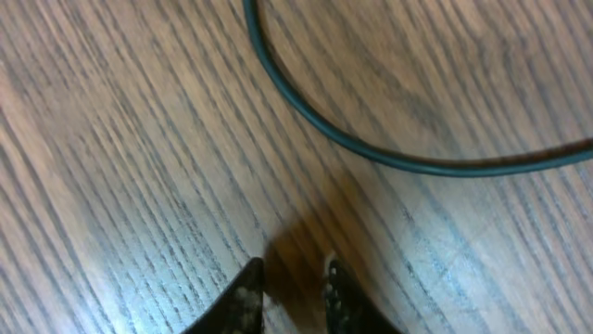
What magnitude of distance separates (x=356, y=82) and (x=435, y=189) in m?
0.04

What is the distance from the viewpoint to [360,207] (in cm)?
9.6

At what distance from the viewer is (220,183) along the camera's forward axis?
9.9cm

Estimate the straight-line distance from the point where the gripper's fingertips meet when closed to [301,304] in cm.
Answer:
1.2

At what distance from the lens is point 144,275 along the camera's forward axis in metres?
0.10

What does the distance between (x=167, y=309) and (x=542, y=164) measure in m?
0.13

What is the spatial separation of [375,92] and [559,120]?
0.06 meters

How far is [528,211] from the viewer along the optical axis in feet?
0.31

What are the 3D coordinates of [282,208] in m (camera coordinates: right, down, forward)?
(-0.005, 0.013, 0.098)

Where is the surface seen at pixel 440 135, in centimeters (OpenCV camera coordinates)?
(4.5, -1.0, 9.4)

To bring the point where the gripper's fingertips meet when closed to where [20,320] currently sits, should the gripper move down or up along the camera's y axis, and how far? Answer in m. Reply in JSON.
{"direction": "down", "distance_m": 0.020}

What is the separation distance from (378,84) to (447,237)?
0.174 feet

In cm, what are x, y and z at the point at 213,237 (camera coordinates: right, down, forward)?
(-2.8, 2.3, 10.0)

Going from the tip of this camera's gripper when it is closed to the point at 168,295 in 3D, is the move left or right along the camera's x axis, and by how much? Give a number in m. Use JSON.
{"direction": "left", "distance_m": 0.043}

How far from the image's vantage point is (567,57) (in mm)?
91

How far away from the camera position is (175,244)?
101 mm

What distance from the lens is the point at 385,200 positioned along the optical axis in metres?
0.10

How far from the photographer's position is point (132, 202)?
10.1 cm

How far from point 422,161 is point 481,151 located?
0.02 metres

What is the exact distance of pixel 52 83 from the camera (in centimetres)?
10.2

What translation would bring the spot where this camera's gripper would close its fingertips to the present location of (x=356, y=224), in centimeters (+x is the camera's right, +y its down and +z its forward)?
(2.0, -1.6, 0.1)

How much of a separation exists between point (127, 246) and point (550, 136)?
0.464 ft
